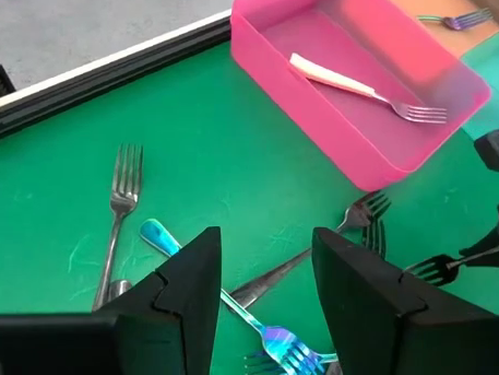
### What is the lateral distance, with direction, from the gripper tips to the tan-handled fork at (414, 113)? Tell me briefly.
Probably 21.1cm to the right.

### Forward gap along the tool axis between gripper tips and the tan-handled fork at (414, 113)? Tell me briefly.
34.4cm along the approach axis.

